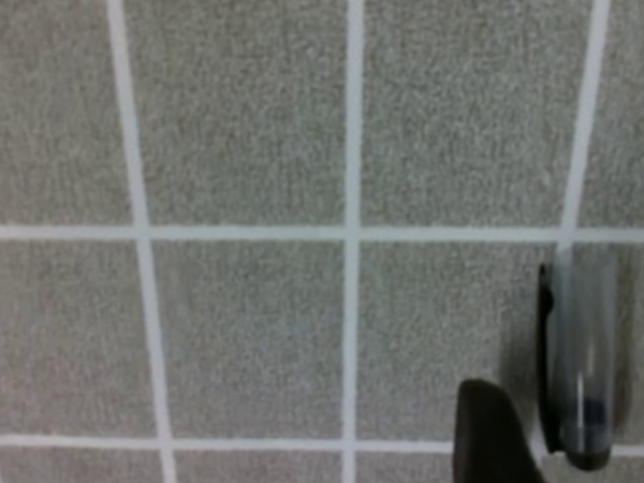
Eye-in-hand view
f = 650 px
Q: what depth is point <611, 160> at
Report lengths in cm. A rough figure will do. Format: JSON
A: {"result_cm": 12}
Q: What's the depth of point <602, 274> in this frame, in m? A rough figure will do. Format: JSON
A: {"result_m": 0.12}
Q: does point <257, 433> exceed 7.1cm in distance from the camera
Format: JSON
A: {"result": true}
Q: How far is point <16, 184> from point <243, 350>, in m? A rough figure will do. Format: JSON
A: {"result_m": 0.05}
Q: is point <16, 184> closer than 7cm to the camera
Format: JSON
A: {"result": false}
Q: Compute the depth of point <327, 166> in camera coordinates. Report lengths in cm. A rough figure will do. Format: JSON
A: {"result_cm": 12}
